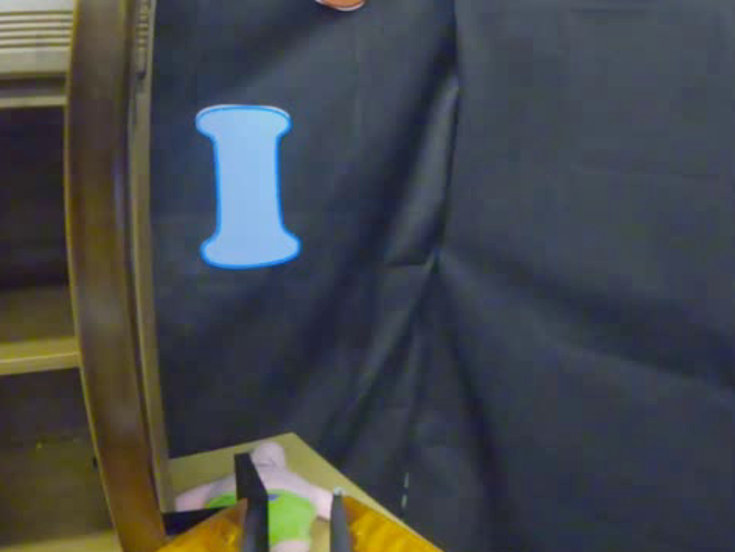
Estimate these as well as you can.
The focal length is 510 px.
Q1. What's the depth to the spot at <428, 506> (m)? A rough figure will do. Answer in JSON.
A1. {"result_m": 1.08}

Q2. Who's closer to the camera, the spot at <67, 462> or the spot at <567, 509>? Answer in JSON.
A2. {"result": "spot at <67, 462>"}

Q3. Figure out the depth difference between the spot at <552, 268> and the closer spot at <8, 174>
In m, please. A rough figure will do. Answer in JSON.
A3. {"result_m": 0.34}

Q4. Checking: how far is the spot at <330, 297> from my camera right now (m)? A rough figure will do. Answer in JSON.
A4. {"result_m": 0.92}

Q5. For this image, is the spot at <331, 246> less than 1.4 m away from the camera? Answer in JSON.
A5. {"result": true}

